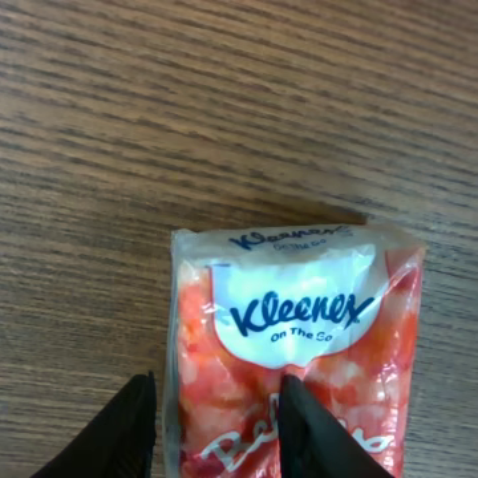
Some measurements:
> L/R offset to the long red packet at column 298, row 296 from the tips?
Right by 0.6 in
